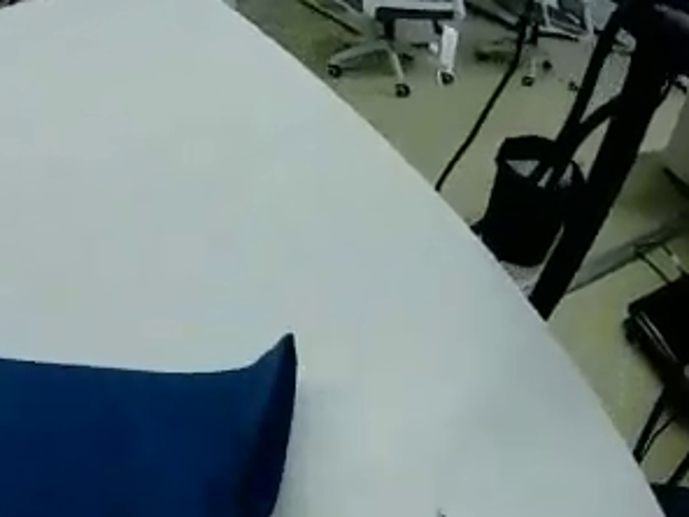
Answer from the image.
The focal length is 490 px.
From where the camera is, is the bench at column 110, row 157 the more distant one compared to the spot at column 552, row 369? Yes.
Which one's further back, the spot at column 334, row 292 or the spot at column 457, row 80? The spot at column 457, row 80.
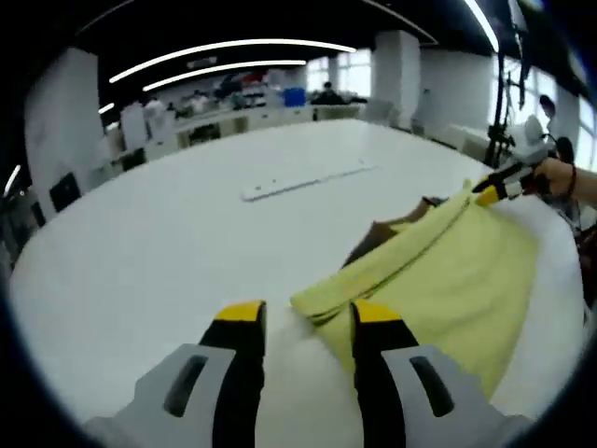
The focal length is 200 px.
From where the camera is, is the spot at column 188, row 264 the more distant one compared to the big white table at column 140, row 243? No.
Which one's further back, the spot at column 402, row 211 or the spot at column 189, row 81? The spot at column 189, row 81.
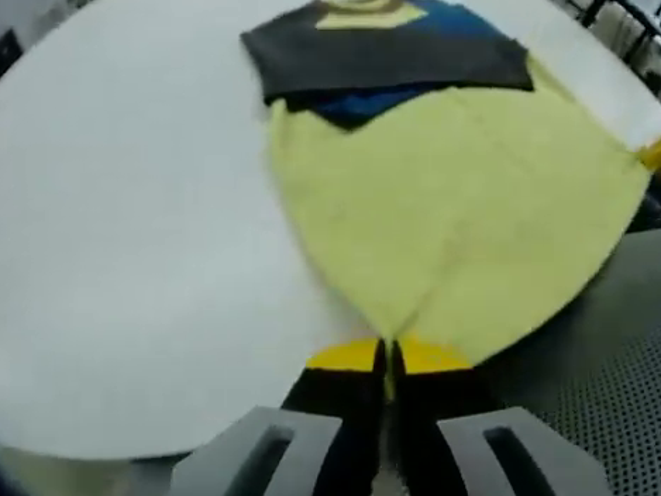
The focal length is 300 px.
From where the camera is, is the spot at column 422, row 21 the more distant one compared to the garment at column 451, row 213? Yes.
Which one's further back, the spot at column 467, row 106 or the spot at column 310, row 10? The spot at column 310, row 10.
